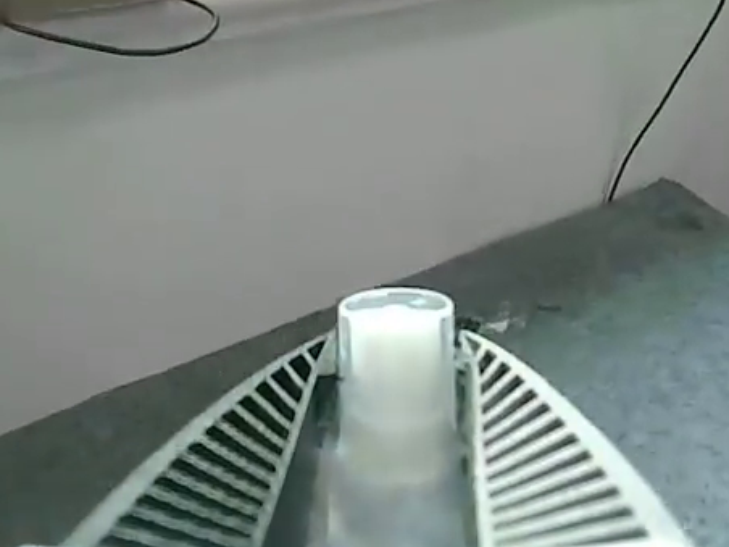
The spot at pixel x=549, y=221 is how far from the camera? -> 68.5 centimeters.
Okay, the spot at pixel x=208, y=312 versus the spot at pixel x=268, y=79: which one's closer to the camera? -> The spot at pixel x=268, y=79.
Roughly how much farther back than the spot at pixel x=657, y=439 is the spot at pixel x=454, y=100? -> 7.3 centimeters.
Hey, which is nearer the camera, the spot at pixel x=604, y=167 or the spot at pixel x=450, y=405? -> The spot at pixel x=450, y=405.
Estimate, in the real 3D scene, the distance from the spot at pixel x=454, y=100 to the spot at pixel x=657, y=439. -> 27.5 centimeters.
